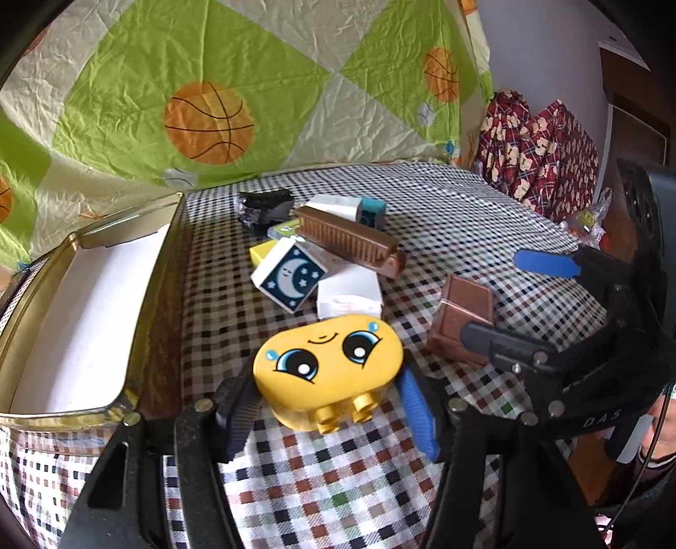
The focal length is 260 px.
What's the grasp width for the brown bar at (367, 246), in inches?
About 1.1 inches across.
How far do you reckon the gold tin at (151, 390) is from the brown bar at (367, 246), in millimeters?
approx 153 millimeters
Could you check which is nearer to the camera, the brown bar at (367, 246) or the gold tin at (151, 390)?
Should be the gold tin.
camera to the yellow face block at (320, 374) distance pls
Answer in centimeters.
Around 9.4 centimeters.
